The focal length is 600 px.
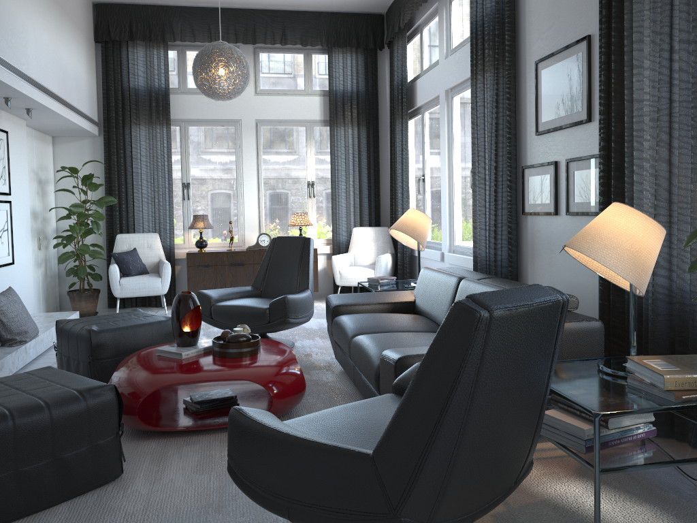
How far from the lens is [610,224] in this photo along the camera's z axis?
2107 mm

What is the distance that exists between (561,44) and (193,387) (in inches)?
115

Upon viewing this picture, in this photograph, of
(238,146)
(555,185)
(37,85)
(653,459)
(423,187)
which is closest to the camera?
(653,459)

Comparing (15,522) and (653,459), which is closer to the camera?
(653,459)

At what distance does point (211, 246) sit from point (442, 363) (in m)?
5.82

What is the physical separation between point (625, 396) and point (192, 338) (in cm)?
204

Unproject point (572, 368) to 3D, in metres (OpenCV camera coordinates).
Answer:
(0.83, 0.49, 2.25)

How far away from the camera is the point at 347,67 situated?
700 centimetres

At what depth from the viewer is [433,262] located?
233 inches

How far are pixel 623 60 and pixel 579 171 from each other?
69cm

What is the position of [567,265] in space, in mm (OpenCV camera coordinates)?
(1286, 164, 3543)

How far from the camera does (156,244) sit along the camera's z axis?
6.52 m

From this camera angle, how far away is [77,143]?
259 inches

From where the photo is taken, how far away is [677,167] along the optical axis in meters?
2.52

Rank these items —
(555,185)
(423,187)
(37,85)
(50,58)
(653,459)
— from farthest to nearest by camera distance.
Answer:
(423,187) > (50,58) > (37,85) > (555,185) > (653,459)

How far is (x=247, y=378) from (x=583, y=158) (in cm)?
213

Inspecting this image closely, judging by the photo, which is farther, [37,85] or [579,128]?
[37,85]

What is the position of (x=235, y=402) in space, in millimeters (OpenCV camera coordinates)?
(-593, 866, 3158)

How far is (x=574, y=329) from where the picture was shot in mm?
2507

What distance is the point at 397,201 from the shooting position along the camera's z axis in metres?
6.82

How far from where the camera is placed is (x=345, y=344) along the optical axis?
3.42 meters

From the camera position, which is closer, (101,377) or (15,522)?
(15,522)

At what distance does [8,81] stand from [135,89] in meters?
2.70
